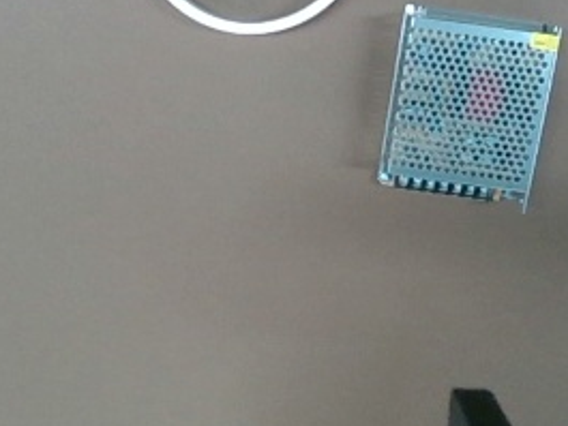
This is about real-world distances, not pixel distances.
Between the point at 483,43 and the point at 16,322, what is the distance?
0.41 meters

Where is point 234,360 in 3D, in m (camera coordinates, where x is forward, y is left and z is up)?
(0.658, 0.039, -0.113)

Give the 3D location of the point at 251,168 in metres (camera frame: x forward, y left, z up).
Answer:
(0.612, 0.024, 0.034)

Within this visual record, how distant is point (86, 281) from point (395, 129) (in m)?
0.26

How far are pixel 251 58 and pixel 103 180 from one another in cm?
14.4

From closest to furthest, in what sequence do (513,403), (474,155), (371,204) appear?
1. (474,155)
2. (371,204)
3. (513,403)

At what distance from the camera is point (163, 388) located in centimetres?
66.7

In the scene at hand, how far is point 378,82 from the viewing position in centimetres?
59.1

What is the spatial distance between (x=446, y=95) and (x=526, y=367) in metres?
0.23

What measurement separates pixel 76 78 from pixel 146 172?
8.6 centimetres

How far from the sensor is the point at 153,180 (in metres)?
0.62

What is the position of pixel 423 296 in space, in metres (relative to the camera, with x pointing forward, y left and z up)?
(0.639, -0.104, -0.061)

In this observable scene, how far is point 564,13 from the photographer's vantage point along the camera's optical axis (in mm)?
574

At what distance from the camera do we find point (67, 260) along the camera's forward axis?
2.089 ft

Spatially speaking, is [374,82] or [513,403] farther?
[513,403]

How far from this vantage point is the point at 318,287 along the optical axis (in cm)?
63.9

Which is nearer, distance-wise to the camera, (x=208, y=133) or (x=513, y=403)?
(x=208, y=133)

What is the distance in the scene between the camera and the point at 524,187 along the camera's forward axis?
57.3 cm

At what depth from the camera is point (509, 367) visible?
2.146 ft

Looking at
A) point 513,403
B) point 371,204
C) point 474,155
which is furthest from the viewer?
point 513,403

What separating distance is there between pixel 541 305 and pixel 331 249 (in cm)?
16.3

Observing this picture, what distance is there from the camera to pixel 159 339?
65.4cm

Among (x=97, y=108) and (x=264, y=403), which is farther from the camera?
(x=264, y=403)
